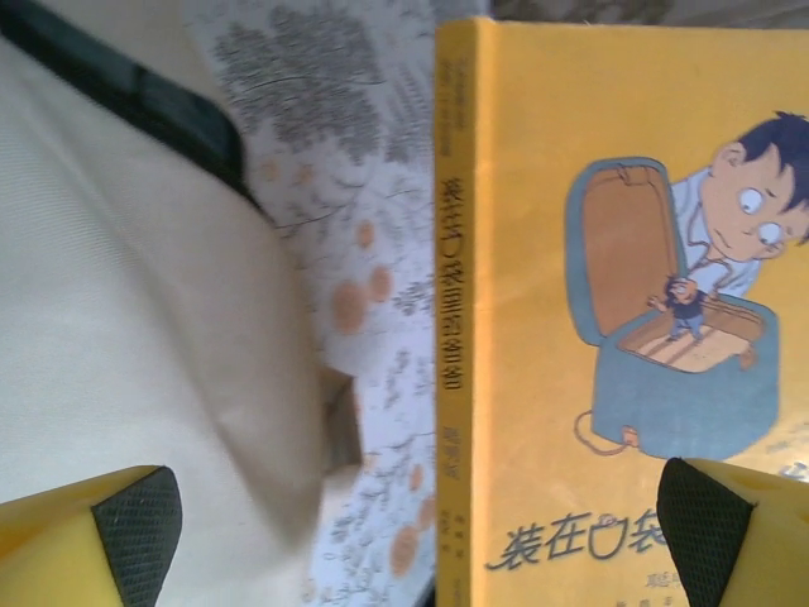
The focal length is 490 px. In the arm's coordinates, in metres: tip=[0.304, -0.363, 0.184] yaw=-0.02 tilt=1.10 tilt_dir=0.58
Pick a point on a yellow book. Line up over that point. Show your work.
Yellow book: at (622, 167)
Spot straight below the gripper: (122, 435)
Offset right in the image ≈ 0.062 m
Offset up in the image ≈ 0.074 m
Image right, in the arm's axes = (cos(yaw), sin(yaw)) = (cos(-0.02), sin(-0.02)) = (1.000, -0.020)
Image up, in the arm's axes = (-sin(yaw), cos(yaw)) = (0.020, 1.000)
Move = offset right · image right + offset up · image up = 0.062 · (1.000, -0.020) + 0.074 · (0.020, 1.000) = (0.063, 0.073) m
New position = tip + move = (0.304, -0.363) + (0.063, 0.073) = (0.367, -0.290) m
Distance to move = √(0.063² + 0.073²) = 0.096 m
Lined up already (within 0.02 m)? 0.096 ≥ 0.02, so no
